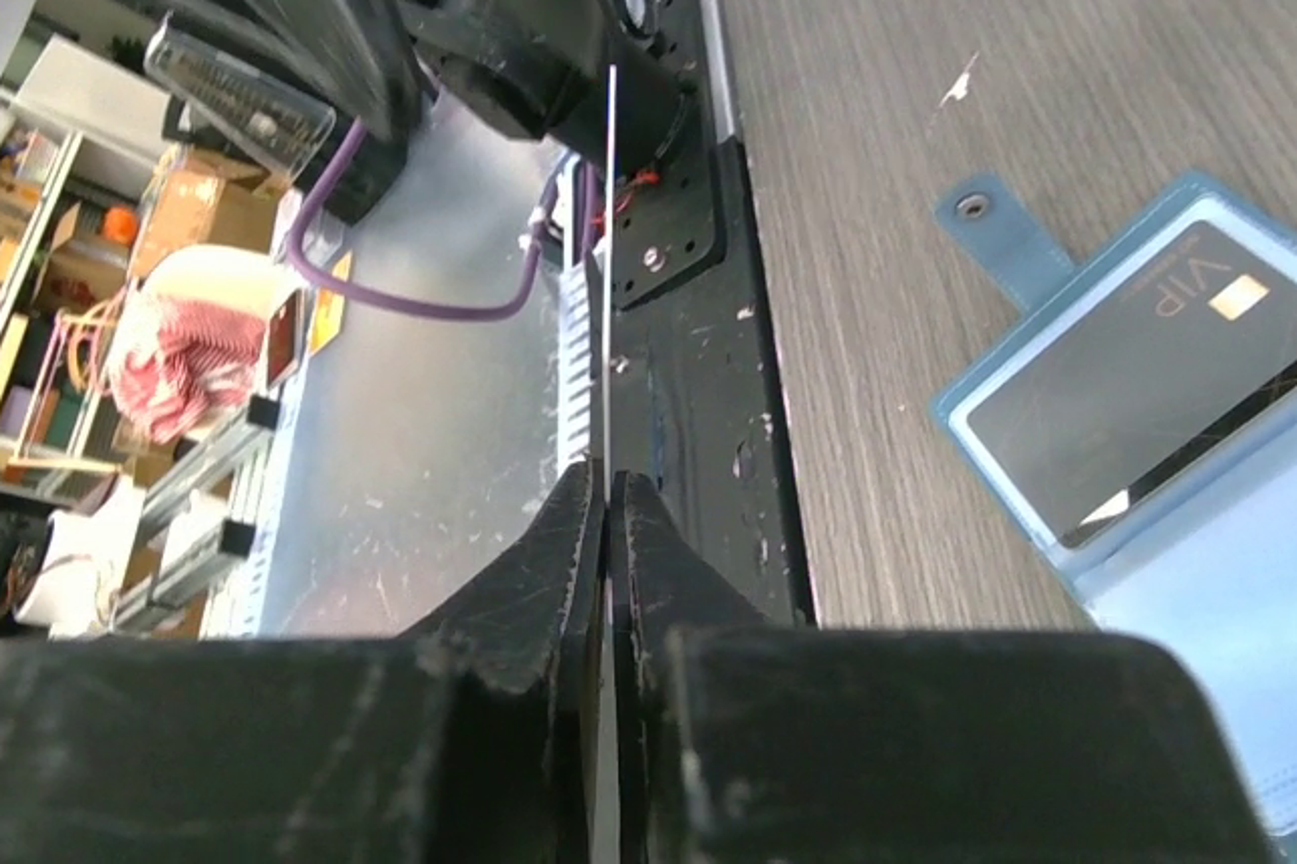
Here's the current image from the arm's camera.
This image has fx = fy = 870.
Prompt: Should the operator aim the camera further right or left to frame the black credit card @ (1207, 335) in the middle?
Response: Right.

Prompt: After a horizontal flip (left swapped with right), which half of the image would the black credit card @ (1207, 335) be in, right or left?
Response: Left.

